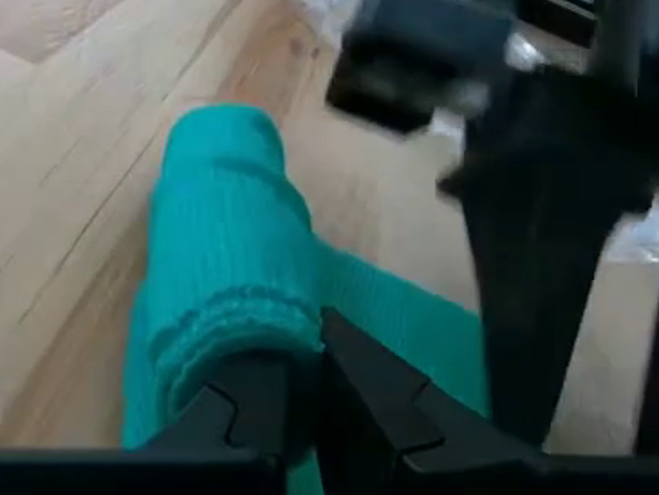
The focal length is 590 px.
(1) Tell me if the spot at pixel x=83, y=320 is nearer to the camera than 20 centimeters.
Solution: yes
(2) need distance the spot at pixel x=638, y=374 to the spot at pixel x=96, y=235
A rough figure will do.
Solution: 18 centimeters
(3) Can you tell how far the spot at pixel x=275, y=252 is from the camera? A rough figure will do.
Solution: 10 centimeters
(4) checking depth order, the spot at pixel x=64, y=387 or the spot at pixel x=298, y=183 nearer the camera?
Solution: the spot at pixel x=64, y=387
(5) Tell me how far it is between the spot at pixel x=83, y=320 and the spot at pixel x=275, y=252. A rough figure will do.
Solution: 6 centimeters
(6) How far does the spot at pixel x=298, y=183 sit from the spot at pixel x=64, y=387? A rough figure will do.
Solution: 11 centimeters
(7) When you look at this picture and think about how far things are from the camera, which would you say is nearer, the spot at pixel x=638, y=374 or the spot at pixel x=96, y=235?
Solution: the spot at pixel x=96, y=235
